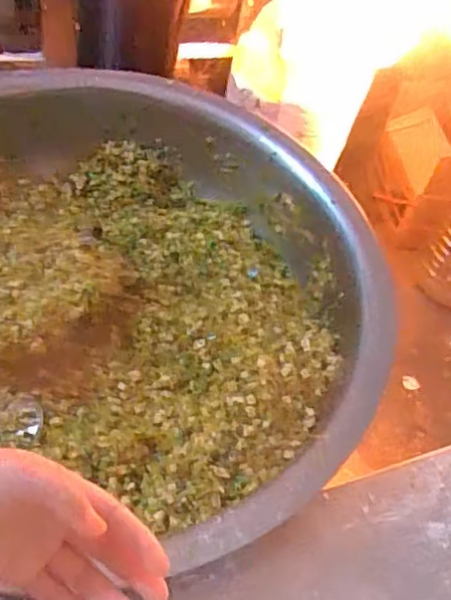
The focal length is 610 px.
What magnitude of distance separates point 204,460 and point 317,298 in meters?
0.29

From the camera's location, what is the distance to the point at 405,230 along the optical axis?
6.789 ft

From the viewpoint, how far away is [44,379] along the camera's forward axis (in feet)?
2.29

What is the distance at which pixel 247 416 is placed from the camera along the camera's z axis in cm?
62.7

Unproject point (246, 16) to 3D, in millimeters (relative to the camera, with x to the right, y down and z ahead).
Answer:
(48, -841, 1964)

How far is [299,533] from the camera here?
1.871 ft

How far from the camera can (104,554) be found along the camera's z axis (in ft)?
1.05

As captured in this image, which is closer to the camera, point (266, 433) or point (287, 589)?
point (287, 589)

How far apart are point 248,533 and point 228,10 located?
1.94 m

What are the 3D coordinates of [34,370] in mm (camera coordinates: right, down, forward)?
(-231, 87, 705)

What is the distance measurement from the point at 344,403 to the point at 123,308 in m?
0.29

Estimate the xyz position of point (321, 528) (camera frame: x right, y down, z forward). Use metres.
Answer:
(0.089, 0.222, 0.577)

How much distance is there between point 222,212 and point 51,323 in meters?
0.35

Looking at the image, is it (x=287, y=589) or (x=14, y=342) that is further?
(x=14, y=342)

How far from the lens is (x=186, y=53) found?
6.924 ft

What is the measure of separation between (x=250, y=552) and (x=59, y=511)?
291 millimetres

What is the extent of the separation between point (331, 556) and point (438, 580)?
99 mm

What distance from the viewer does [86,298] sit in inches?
27.30

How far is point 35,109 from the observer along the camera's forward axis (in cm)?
88.5

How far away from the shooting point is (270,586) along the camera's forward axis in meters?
0.53
